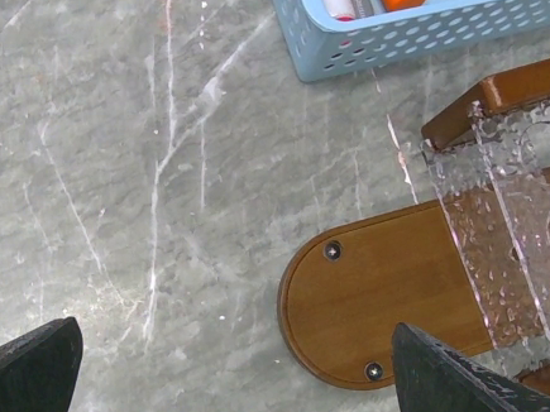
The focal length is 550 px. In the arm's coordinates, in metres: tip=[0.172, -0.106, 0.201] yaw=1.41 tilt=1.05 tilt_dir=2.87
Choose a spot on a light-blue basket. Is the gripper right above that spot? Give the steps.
Light-blue basket: at (487, 4)
Going straight down, the gripper lands at: (190, 343)
Gap right in the picture ≈ 0.159 m
Gap up in the picture ≈ 0.195 m
Picture right, in the arm's axes = (cos(yaw), sin(yaw)) = (cos(1.41), sin(1.41)) = (0.160, 0.987)
Picture up, in the arm's axes = (-sin(yaw), cos(yaw)) = (-0.987, 0.160)
Move = gap right × picture right + gap up × picture up = 0.159 × (0.160, 0.987) + 0.195 × (-0.987, 0.160) = (-0.167, 0.188) m
Target = tip + move = (0.172, -0.106) + (-0.167, 0.188) = (0.005, 0.082) m
Length of the move = √((-0.167)² + 0.188²) = 0.251 m
Lined up (within 0.02 m)? 0.251 ≥ 0.02, so no
